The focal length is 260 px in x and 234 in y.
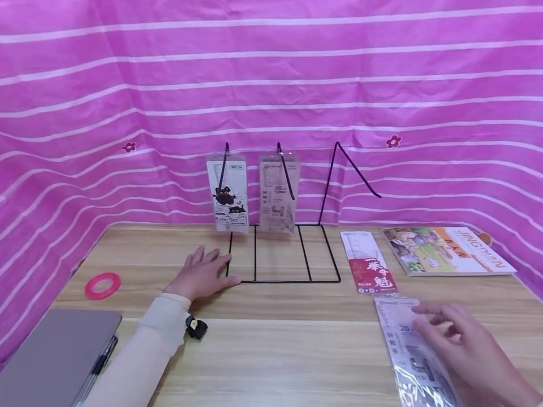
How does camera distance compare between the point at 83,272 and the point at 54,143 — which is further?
the point at 83,272

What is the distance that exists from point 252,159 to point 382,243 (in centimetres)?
40.5

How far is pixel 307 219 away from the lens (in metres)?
0.75

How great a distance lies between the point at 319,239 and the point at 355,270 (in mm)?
127

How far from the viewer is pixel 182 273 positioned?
51.5cm

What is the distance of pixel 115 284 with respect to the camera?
0.55 metres

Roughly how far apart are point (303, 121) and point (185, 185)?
0.33m

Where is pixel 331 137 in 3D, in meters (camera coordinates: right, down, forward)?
(0.131, -0.161, 0.588)

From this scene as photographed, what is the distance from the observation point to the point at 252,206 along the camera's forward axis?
2.226 feet

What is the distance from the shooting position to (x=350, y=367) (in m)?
0.44

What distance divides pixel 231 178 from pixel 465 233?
2.104ft

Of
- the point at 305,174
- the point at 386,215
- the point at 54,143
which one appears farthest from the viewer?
the point at 386,215

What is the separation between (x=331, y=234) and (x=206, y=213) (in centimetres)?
34.5

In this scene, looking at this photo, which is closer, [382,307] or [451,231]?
[382,307]

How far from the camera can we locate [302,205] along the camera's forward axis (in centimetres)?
72.2

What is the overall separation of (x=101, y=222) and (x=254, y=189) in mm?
425

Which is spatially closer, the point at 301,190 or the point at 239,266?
the point at 239,266

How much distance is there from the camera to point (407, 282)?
0.59 meters

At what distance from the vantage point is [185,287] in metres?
0.46

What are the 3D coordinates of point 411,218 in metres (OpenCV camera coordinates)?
(0.390, 0.046, 0.769)

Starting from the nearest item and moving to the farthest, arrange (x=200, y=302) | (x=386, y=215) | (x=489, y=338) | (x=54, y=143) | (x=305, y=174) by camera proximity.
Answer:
(x=489, y=338) < (x=54, y=143) < (x=200, y=302) < (x=305, y=174) < (x=386, y=215)

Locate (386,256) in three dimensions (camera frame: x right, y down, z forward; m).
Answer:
(0.274, 0.140, 0.656)

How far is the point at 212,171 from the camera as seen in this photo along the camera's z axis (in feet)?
1.77
